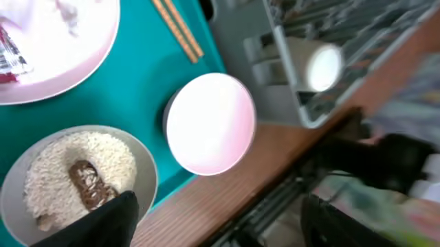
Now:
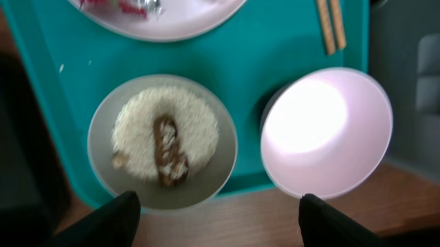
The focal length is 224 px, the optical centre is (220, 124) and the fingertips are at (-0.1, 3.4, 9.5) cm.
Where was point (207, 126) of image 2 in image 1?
[120, 154]
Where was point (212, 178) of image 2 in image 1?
[144, 194]
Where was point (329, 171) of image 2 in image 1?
[228, 146]
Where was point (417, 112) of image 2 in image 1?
[261, 87]
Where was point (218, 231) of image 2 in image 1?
[168, 233]
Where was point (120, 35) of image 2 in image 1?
out of view
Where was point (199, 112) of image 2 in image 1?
[109, 146]
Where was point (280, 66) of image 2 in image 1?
[162, 82]
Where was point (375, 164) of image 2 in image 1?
[252, 130]
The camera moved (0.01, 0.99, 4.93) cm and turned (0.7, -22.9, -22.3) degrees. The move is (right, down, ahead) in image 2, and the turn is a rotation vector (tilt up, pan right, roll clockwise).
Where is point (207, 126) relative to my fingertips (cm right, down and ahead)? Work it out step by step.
In image 1: (120, 154)
Lens distortion: small
Without the rotation = (120, 154) rotated by (-0.7, 22.9, 22.3) degrees = (210, 134)
Parallax in y = 134 - 126 = 8 px, too small to triangulate
Estimated depth ≈ 21.7 cm
Right of the camera = (x - centre x) * depth / focal length = (207 - 220) * 21.7 / 224 = -1.3 cm
Down from the camera = (y - centre y) * depth / focal length = (126 - 124) * 21.7 / 224 = 0.2 cm
From the fingertips = (right, down, depth) - fingertips = (-1.3, 0.2, 21.7) - (-0.1, 3.4, 9.5) = (-1.2, -3.2, 12.2) cm
Would the fingertips close on that exact spot? no
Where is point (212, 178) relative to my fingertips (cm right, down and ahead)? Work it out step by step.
In image 1: (144, 194)
Lens distortion: small
Without the rotation = (144, 194) rotated by (-0.7, 22.9, 22.3) degrees = (214, 177)
Parallax in x = 214 - 212 = 2 px, too small to triangulate
Estimated depth ≈ 20.9 cm
Right of the camera = (x - centre x) * depth / focal length = (212 - 220) * 20.9 / 224 = -0.7 cm
Down from the camera = (y - centre y) * depth / focal length = (178 - 124) * 20.9 / 224 = 5.0 cm
From the fingertips = (right, down, depth) - fingertips = (-0.7, 5.0, 20.9) - (-0.1, 3.4, 9.5) = (-0.6, 1.6, 11.4) cm
Would the fingertips close on that exact spot? no
